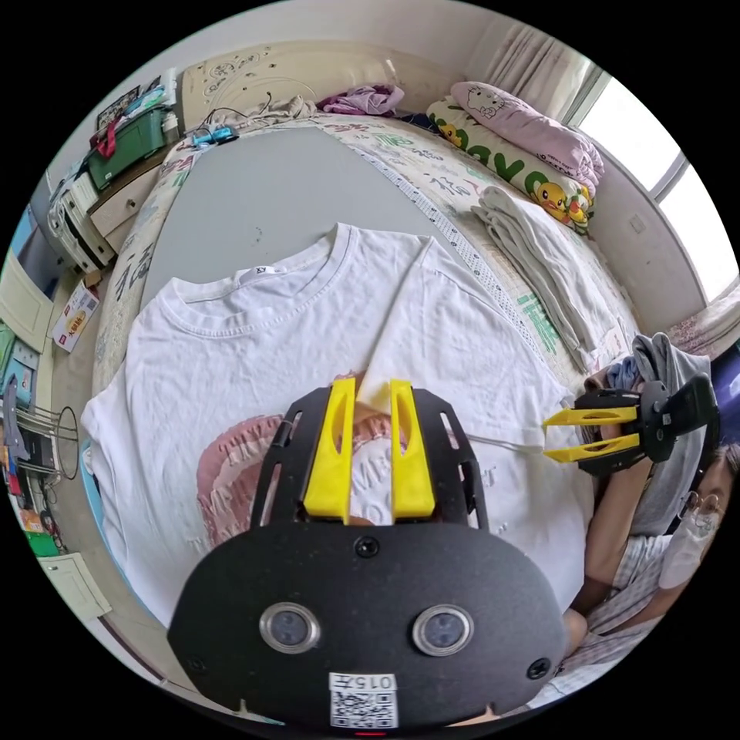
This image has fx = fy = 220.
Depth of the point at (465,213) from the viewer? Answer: 12.5 in
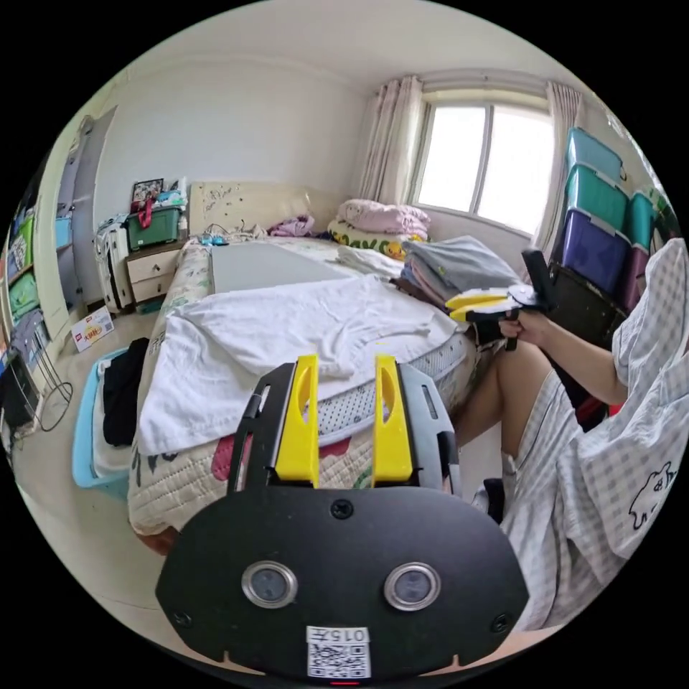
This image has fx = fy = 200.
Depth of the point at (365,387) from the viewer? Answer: 8.9 in
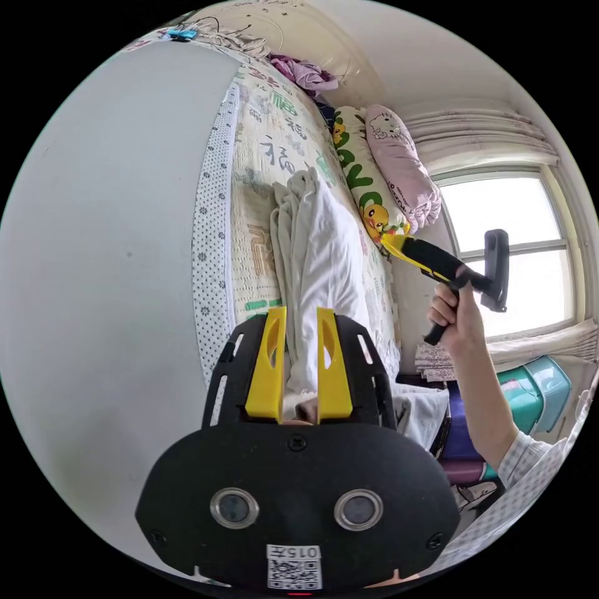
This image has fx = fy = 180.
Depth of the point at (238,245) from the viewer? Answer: 8.1 in
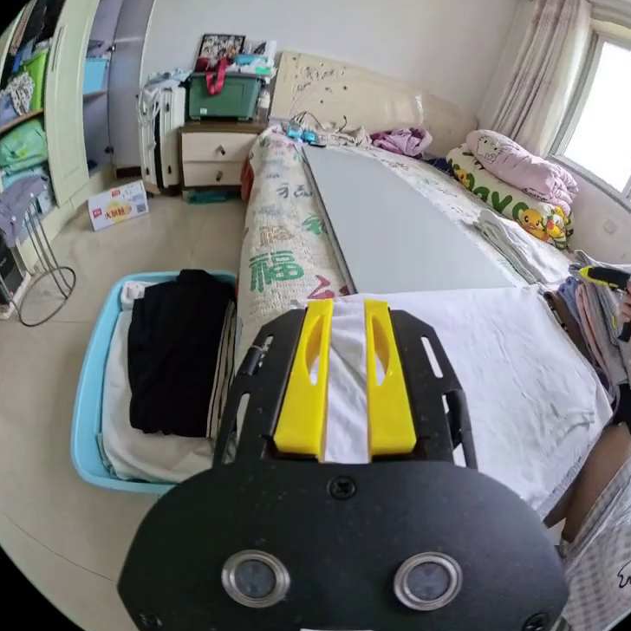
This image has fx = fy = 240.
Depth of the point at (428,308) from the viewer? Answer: 13.1 in
